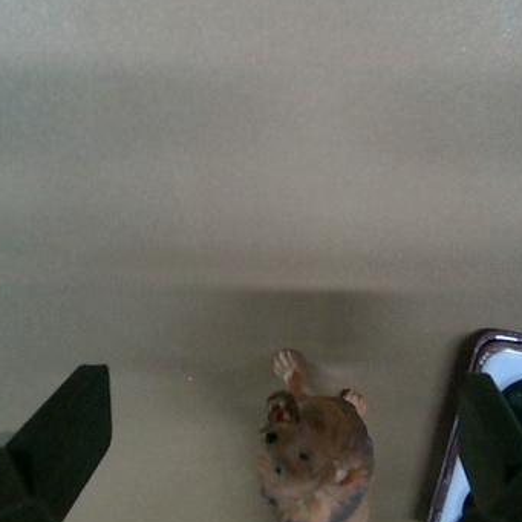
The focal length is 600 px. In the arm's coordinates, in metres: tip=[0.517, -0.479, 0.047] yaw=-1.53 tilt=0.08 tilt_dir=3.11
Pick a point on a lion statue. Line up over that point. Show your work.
Lion statue: pixel (316, 460)
Spot straight below the gripper: (285, 406)
Error right in the image ≈ 0.009 m
Error up in the image ≈ -0.009 m
Image right, in the arm's axes = (cos(yaw), sin(yaw)) = (cos(-1.53), sin(-1.53)) = (0.041, -0.999)
Image up, in the arm's axes = (-sin(yaw), cos(yaw)) = (0.999, 0.041)
Move = error right × image right + error up × image up = 0.009 × (0.041, -0.999) + (-0.009) × (0.999, 0.041) = (-0.009, -0.009) m
New position = tip + move = (0.517, -0.479) + (-0.009, -0.009) = (0.508, -0.488) m
Distance to move = √((-0.009)² + (-0.009)²) = 0.013 m
Already lined up (within 0.02 m)? 0.013 < 0.02, so yes
